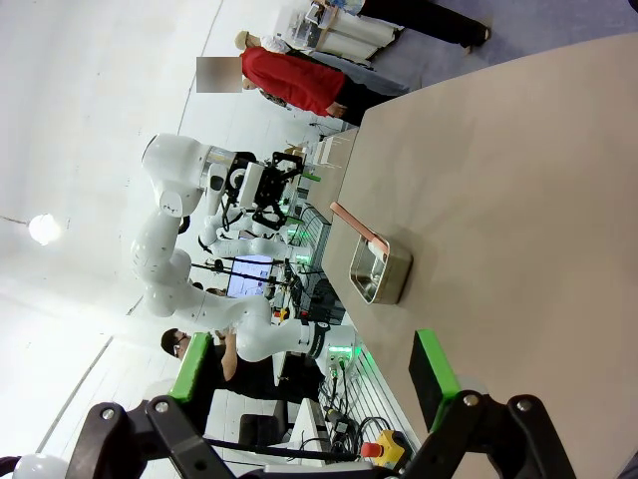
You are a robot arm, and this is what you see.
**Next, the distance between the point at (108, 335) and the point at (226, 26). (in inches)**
153.3

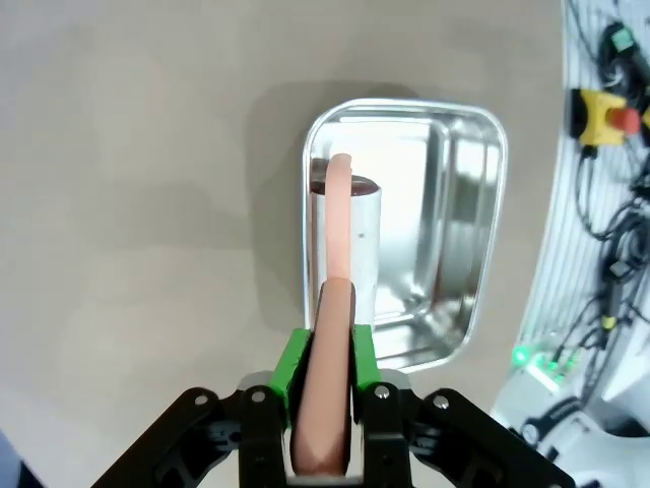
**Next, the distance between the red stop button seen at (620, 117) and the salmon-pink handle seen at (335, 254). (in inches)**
18.9

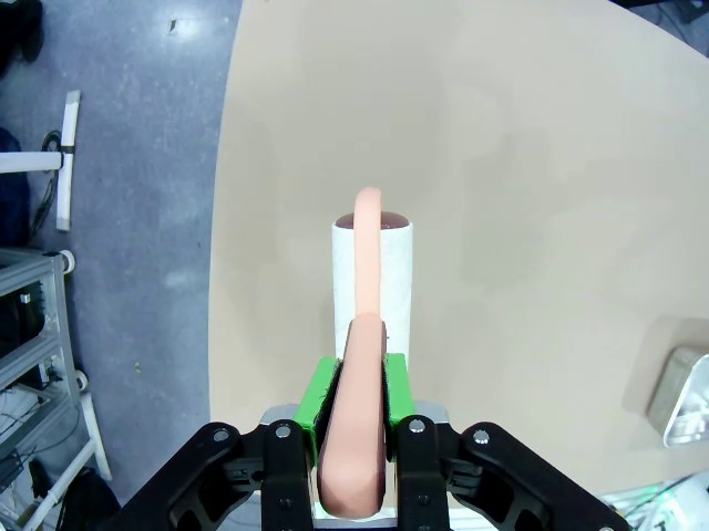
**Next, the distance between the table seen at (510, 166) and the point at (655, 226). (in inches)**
7.5

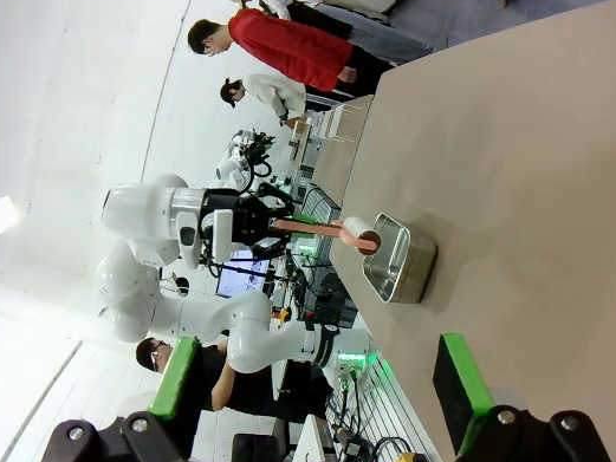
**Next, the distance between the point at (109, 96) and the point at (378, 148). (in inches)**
153.2

